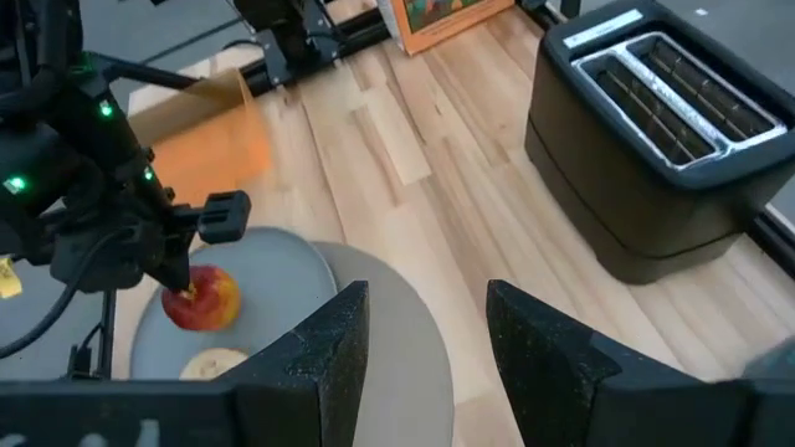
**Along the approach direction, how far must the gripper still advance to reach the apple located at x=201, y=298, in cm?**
26.9 centimetres

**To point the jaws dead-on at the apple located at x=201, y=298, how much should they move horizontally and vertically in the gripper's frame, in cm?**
21.3 centimetres left and 16.3 centimetres down

